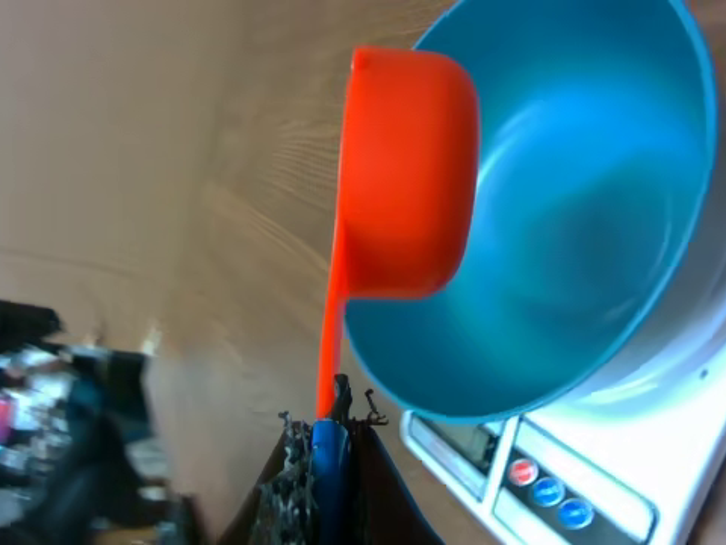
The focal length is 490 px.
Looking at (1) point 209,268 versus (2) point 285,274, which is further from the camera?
(1) point 209,268

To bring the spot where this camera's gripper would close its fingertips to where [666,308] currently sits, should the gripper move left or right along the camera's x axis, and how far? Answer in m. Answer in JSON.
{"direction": "right", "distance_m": 0.082}

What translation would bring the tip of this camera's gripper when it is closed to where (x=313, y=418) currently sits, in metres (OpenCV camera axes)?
(-0.039, 0.091, 0.326)

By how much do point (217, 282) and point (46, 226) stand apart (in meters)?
0.34

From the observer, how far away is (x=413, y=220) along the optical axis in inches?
3.99

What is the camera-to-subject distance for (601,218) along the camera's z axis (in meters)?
0.20

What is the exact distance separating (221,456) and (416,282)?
1.761 feet

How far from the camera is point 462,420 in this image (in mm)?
160

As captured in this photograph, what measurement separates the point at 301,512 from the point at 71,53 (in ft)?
2.88

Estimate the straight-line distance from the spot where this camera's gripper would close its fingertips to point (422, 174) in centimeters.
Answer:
5.7

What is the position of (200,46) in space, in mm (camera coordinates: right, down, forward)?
(-282, -392, 836)

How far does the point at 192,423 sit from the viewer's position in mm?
672

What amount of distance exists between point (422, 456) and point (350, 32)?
1.405 feet

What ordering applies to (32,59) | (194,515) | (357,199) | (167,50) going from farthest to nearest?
(167,50), (32,59), (194,515), (357,199)

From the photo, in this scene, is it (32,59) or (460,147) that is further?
(32,59)

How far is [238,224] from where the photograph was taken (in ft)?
2.21

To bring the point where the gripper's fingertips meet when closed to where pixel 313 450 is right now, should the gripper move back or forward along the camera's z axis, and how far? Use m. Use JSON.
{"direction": "back", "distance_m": 0.018}

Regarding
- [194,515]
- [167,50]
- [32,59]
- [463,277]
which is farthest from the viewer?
[167,50]

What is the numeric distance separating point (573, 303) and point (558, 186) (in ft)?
0.18

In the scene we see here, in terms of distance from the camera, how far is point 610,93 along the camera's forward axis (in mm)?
203

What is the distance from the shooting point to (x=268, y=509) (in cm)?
6.1

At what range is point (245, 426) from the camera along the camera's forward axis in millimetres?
530

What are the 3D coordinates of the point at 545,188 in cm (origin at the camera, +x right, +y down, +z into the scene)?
(8.4, -3.9, 23.0)

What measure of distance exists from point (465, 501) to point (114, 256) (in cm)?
80.5

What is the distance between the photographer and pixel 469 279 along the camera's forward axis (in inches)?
9.96

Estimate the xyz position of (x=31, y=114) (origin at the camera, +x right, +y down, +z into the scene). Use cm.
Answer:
(-50.9, -24.2, 72.8)

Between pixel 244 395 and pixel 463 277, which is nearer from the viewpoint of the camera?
pixel 463 277
